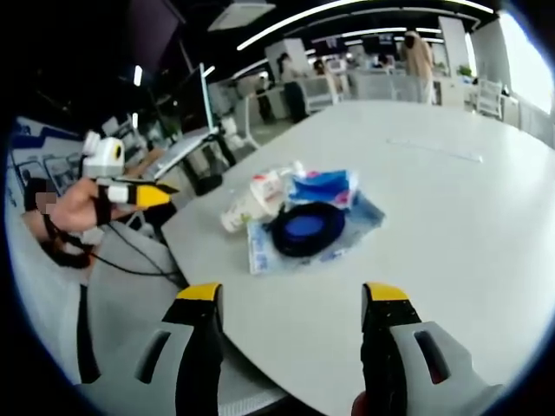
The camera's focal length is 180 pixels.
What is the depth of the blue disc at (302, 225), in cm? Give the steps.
Actual span ≈ 6.1 cm
Endpoints: (285, 227), (323, 224)
Apparent span = √((323 − 285)² + (227 − 224)²) = 38 px
Depth = focal length × actual span / apparent span = 180 × 6.1 / 38 = 28.9 cm
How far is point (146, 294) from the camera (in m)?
0.240
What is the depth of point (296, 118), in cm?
333.3
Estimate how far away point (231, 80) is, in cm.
382.6
